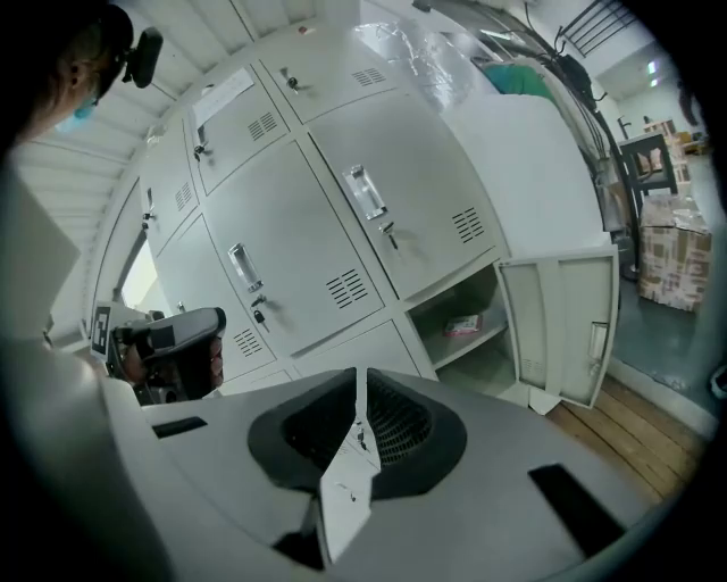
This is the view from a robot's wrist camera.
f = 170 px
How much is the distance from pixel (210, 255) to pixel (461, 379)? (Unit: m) 0.881 m
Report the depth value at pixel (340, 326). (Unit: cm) 35.6 cm
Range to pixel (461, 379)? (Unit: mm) 552 mm
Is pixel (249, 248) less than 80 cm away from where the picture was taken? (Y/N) Y
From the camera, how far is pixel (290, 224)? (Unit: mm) 323 mm
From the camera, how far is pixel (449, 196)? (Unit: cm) 30.9 cm
